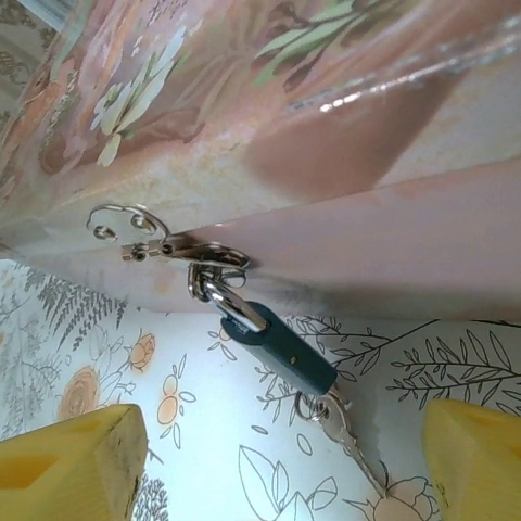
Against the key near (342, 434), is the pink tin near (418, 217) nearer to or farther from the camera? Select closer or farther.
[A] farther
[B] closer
B
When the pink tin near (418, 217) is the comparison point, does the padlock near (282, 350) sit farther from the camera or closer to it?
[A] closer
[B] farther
B
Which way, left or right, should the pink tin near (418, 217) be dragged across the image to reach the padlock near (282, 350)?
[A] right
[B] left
B
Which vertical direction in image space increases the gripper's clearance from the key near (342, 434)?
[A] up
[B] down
A
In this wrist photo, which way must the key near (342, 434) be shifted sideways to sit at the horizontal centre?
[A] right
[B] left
B
